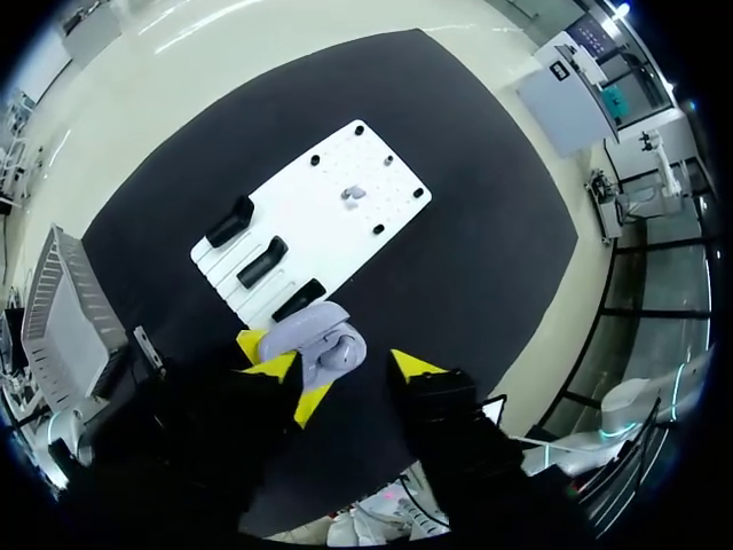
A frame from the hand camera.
shallower of the spot at [152, 242] and the spot at [384, 96]:
The spot at [152, 242].
true distance the spot at [402, 227] to the spot at [331, 146]:
14.6 cm.
farthest of the spot at [258, 270] and the spot at [331, 146]:
The spot at [331, 146].
front-most of the spot at [332, 175], the spot at [531, 256]:
The spot at [332, 175].
the spot at [402, 227] camera depth:
31.4 cm.
